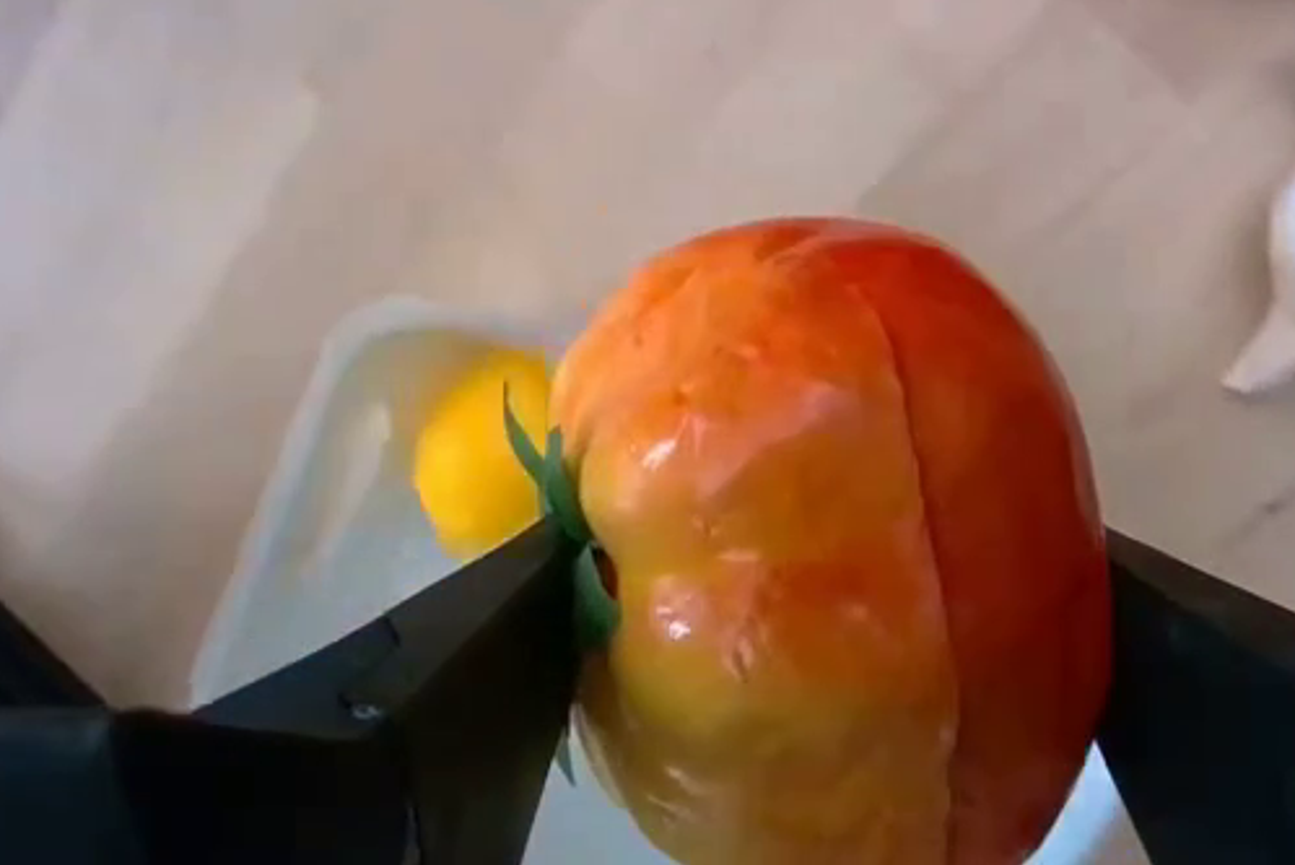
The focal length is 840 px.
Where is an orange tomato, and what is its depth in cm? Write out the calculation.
Position in the image: (847, 679)
Edges: (614, 567), (1100, 526)
Apparent size = sqrt((1100 - 614)^2 + (567 - 526)^2) = 488 px
Physical size: about 4.9 cm
Distance = focal length * physical size / apparent size = 840 * 4.9 / 488 = 8.4 cm
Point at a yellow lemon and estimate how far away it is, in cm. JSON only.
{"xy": [478, 492], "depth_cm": 22.0}
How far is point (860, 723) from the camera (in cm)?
7.7
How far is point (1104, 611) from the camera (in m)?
0.082
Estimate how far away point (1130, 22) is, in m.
0.214
